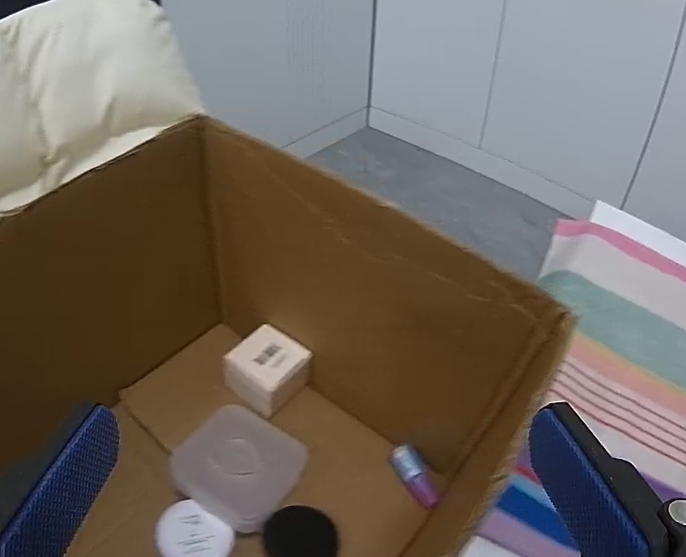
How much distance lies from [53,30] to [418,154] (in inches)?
50.06

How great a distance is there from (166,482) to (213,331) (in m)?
0.155

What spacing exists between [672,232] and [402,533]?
3.962ft

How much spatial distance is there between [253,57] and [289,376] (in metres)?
0.985

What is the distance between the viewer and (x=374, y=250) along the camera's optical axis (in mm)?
284

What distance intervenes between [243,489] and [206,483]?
0.084 feet

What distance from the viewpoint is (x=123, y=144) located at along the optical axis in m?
0.453

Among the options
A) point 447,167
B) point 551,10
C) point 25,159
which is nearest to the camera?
point 25,159

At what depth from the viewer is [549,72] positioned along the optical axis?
113.3 cm

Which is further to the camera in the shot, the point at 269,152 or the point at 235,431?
the point at 235,431

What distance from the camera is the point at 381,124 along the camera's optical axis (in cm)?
161.4

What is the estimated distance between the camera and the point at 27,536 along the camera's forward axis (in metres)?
0.061

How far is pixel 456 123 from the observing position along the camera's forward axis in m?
1.419

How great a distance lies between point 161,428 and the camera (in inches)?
14.39

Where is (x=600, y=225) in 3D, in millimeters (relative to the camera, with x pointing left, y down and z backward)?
(-319, -63, -544)

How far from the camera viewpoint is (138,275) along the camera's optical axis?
33.9cm

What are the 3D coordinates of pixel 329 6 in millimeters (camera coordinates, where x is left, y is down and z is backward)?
(33, -756, -1216)

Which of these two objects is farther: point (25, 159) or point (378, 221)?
point (25, 159)

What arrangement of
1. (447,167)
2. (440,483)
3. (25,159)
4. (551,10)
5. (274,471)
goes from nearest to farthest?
(274,471) < (440,483) < (25,159) < (551,10) < (447,167)

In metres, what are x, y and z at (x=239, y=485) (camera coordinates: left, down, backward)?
(0.070, 0.144, -0.313)

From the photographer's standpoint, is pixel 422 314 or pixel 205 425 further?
pixel 205 425

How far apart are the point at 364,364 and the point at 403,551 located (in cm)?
14.3

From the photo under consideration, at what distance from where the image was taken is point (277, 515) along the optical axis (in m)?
0.318
